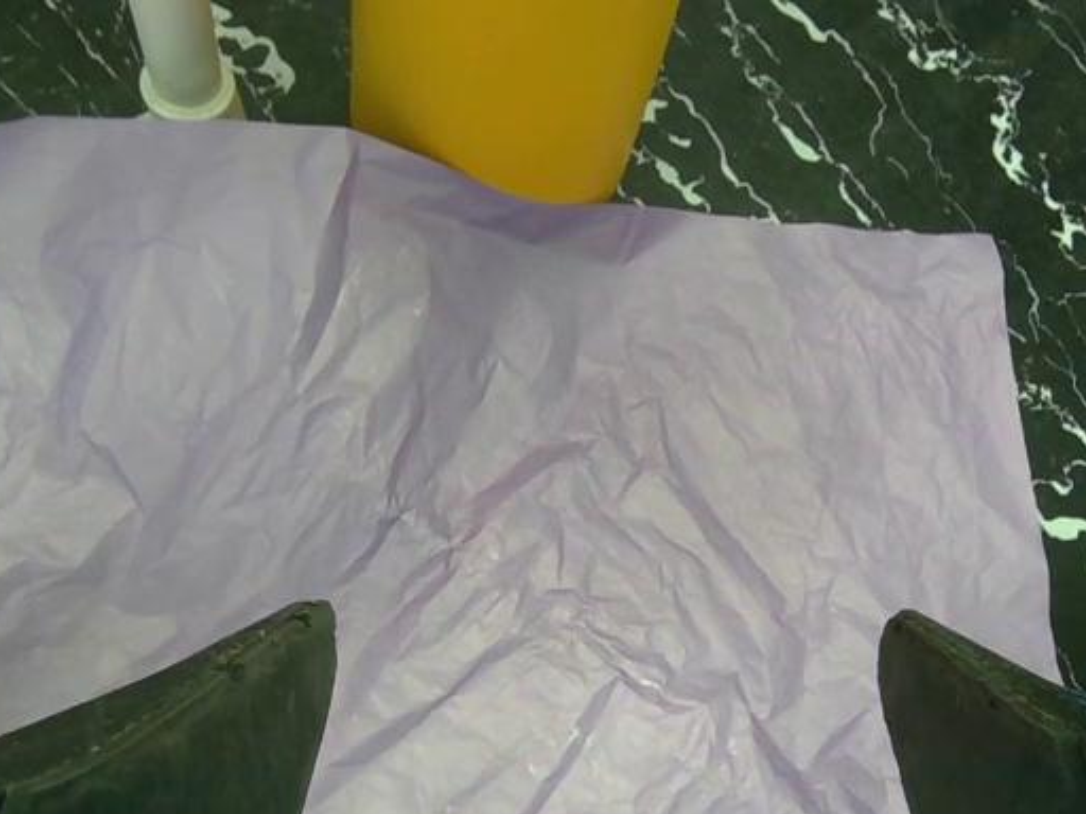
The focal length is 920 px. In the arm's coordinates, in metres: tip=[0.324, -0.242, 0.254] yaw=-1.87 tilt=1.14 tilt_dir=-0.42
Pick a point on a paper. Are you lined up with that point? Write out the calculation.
Paper: at (181, 376)
Spot straight below the gripper: (465, 696)
Offset right in the image ~ -0.109 m
Offset up in the image ~ 0.107 m
Image right, in the arm's axes = (cos(yaw), sin(yaw)) = (cos(-1.87), sin(-1.87)) = (-0.295, -0.956)
Image up, in the arm's axes = (-sin(yaw), cos(yaw)) = (0.956, -0.295)
Move = offset right * image right + offset up * image up = -0.109 * (-0.295, -0.956) + 0.107 * (0.956, -0.295) = (0.134, 0.073) m
Goal = tip + move = (0.324, -0.242) + (0.134, 0.073) = (0.458, -0.169) m
Distance to move = sqrt(0.134**2 + 0.073**2) = 0.153 m
Lined up (within 0.02 m)? 0.153 >= 0.02, so no
